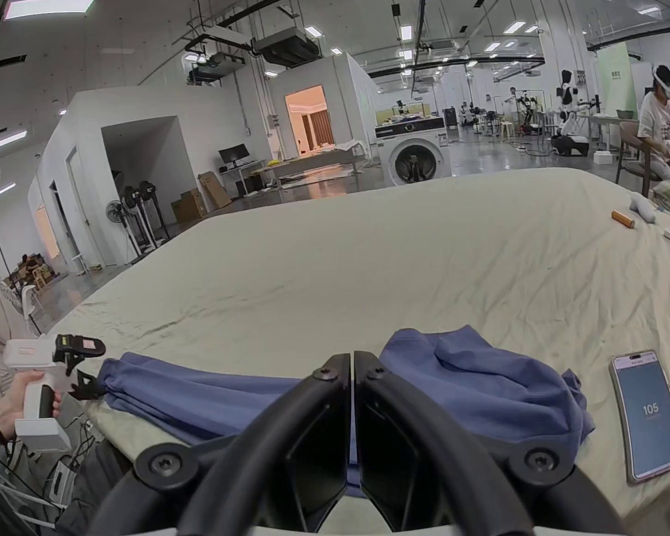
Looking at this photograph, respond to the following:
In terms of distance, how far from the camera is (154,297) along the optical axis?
0.652 meters

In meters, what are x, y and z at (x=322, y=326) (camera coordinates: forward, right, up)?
(0.407, -0.020, -0.092)

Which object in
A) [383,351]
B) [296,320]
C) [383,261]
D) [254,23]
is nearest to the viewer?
[383,351]

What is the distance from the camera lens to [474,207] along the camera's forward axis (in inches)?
25.62

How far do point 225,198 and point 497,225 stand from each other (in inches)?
240.92

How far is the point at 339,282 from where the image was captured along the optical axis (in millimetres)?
505

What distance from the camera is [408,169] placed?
2.168 meters

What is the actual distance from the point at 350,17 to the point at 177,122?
6.380 m

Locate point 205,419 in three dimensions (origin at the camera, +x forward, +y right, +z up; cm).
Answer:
(26.3, -15.7, -18.5)

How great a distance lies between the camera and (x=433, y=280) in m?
0.430

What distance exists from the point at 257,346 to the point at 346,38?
961.2cm

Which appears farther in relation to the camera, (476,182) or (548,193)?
(476,182)

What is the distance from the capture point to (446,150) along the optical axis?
6.184 feet

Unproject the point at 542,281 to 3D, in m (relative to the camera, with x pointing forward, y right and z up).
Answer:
(0.332, 0.327, -0.030)

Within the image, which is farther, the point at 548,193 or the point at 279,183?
the point at 279,183

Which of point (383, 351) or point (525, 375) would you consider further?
point (383, 351)

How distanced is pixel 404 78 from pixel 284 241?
829.4 cm

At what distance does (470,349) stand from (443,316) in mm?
89

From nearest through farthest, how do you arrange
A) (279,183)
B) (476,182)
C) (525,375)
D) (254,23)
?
(525,375) → (476,182) → (279,183) → (254,23)

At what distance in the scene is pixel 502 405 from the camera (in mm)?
192

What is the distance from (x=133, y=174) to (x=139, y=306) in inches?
277.25

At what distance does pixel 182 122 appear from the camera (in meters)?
4.602

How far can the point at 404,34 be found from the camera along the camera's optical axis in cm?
521.8
